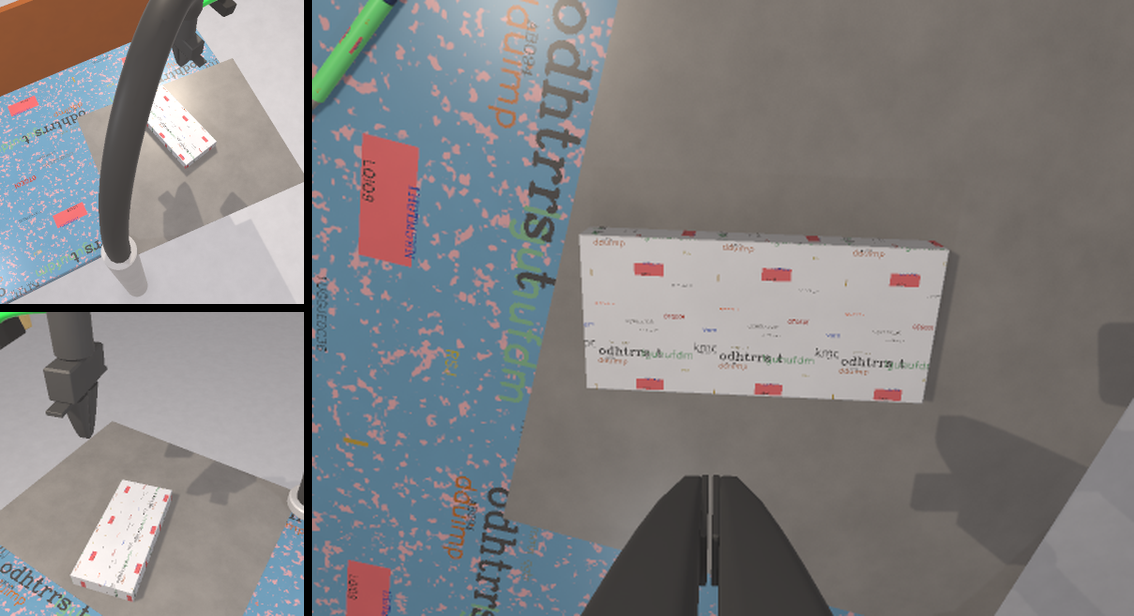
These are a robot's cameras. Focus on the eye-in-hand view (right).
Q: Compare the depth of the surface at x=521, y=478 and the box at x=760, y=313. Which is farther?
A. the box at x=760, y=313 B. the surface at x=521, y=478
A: B
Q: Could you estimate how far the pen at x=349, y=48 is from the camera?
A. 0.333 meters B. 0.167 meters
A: A
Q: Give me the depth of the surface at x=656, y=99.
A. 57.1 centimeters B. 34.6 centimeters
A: B
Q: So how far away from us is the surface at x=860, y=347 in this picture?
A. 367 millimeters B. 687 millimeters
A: A
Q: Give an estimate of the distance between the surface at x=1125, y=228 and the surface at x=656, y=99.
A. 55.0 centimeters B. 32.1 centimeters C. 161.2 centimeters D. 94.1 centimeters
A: B
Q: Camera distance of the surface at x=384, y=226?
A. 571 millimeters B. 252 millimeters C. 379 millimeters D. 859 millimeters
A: C
